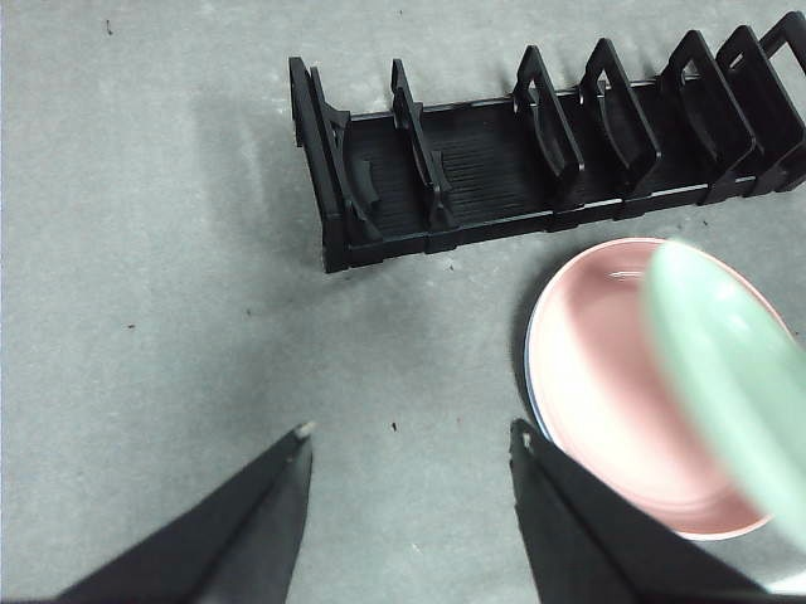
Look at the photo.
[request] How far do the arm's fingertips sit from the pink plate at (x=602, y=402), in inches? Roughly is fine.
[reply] about 12 in
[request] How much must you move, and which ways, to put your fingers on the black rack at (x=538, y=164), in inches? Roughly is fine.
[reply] right 4 in; up 1 in; forward 14 in
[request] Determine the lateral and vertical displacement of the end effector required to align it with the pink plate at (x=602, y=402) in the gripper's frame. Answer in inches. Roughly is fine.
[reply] right 5 in; down 5 in
